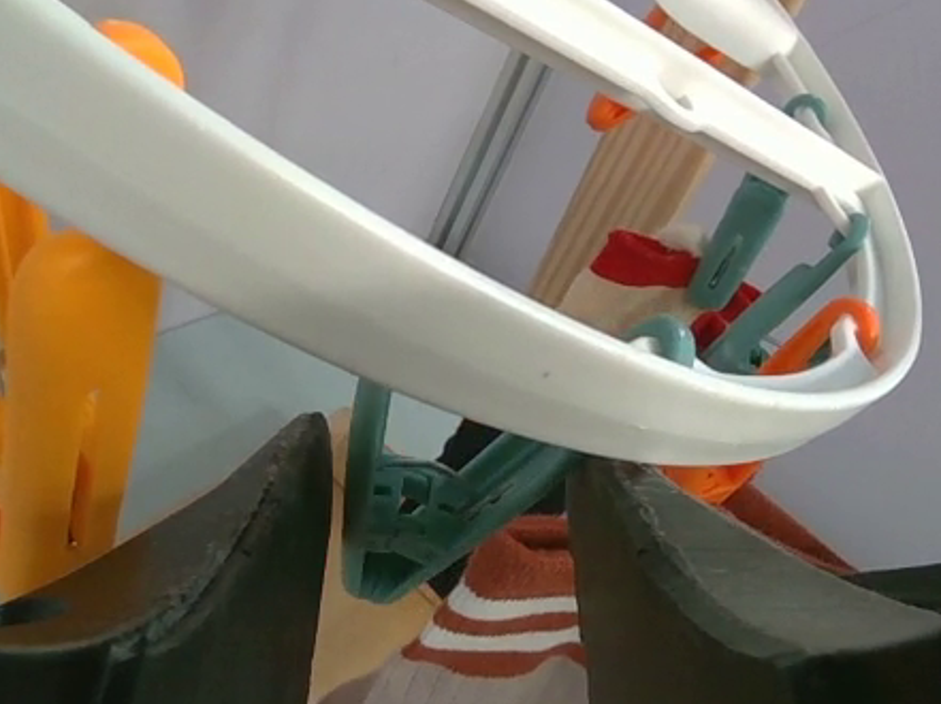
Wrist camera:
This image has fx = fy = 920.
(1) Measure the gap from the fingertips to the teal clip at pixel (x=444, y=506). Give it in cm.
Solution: 1.6 centimetres.
